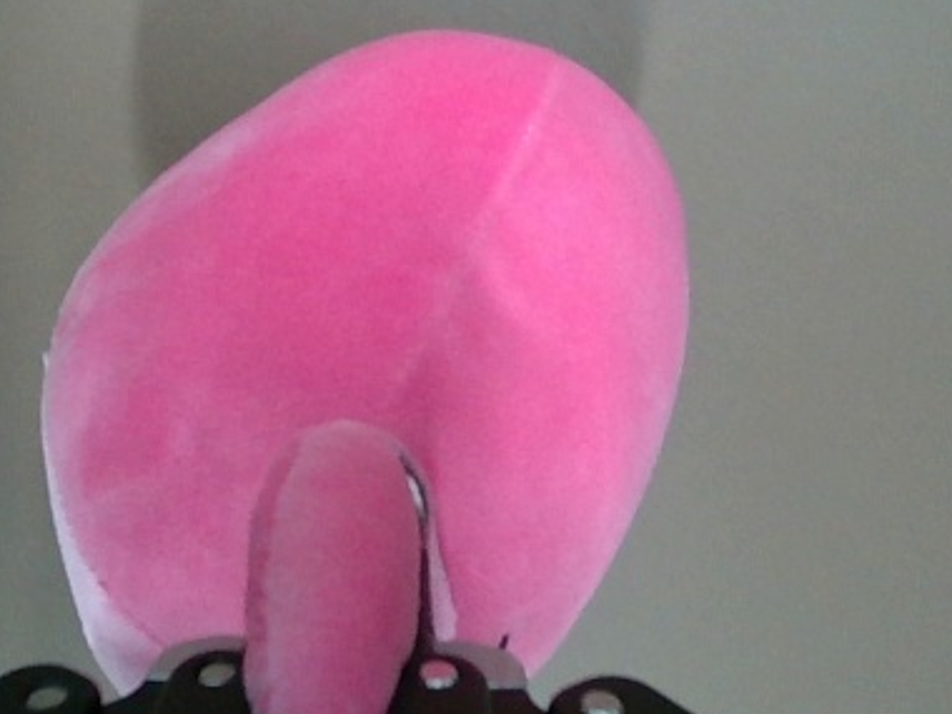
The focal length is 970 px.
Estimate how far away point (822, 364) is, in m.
0.306
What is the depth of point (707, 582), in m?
0.333
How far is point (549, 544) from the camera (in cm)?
16.8
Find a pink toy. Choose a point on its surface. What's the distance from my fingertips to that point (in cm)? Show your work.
Where the fingertips would meet: pixel (354, 645), depth ~ 16.4 cm
Pink toy: pixel (422, 256), depth ~ 17.2 cm
Ahead = object depth - fingertip depth = 17.2 - 16.4 = 0.8 cm
Right of the fingertips ~ 1.1 cm
Down from the fingertips ~ -6.6 cm
Distance = sqrt(ahead**2 + right**2 + down**2) = sqrt(0.8**2 + 1.1**2 + (-6.6)**2) = 6.7 cm
